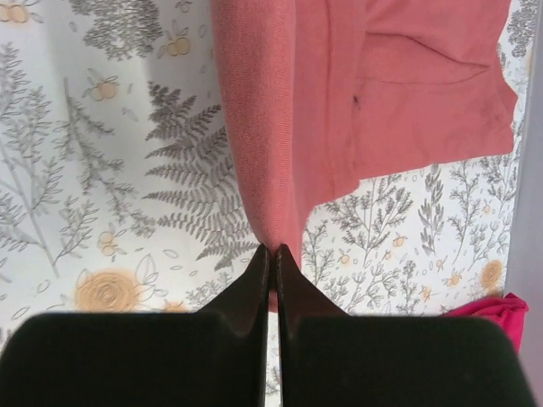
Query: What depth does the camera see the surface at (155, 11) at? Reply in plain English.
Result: The surface at (155, 11) sits about 0.237 m away.
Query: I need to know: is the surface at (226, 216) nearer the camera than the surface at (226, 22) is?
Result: no
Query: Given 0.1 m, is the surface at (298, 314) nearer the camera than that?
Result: yes
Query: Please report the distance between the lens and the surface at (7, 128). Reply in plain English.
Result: Approximately 0.223 m.
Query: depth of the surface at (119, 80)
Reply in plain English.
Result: Approximately 0.239 m.
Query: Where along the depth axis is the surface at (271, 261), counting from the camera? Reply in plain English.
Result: The depth is 0.127 m.
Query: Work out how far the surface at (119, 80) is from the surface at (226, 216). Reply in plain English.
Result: Approximately 0.127 m.
